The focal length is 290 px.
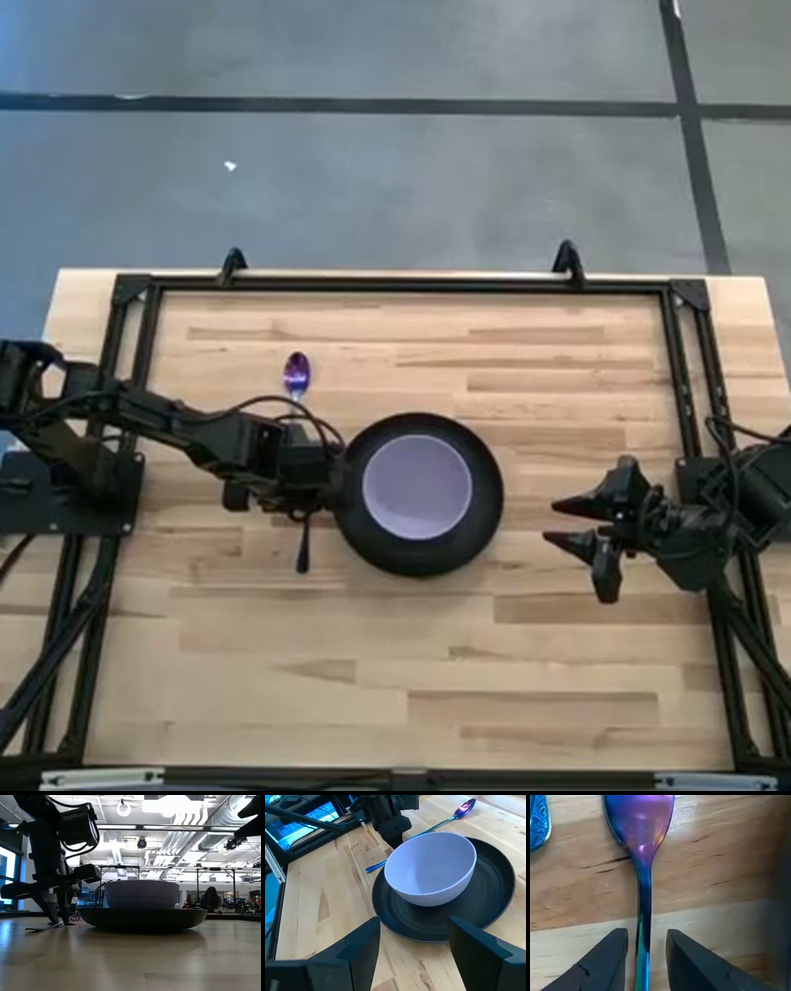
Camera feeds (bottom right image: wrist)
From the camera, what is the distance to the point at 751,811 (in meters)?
0.108

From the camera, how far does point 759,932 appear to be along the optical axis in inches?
5.02

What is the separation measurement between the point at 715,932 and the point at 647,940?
1.19 inches

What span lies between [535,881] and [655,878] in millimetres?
41

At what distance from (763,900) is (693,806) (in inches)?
1.98

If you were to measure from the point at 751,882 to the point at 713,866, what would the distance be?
0.063 ft

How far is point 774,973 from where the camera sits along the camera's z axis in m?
0.131

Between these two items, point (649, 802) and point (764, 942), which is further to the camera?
point (764, 942)

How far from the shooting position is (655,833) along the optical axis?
0.094 metres

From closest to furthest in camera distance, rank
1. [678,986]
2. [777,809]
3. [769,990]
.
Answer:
[769,990] < [678,986] < [777,809]

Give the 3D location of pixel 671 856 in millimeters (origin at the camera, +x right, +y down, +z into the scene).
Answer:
(4, -13, 103)

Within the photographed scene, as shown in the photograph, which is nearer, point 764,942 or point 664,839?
point 664,839

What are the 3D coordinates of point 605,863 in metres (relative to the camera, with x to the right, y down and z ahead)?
(-0.019, -0.010, 0.095)

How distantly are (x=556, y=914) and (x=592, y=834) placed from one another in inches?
1.19

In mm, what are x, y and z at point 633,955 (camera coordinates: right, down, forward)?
(-11, 24, 109)

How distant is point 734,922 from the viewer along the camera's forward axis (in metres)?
0.122

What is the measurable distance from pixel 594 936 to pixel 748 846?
0.218ft

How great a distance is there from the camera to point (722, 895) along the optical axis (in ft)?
0.378

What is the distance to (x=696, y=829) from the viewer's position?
0.337ft

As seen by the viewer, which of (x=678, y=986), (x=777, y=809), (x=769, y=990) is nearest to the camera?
(x=769, y=990)

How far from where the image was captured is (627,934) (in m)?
0.101

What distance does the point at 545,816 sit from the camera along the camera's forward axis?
3.21 inches

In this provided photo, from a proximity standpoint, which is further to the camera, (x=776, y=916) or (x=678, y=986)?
(x=776, y=916)
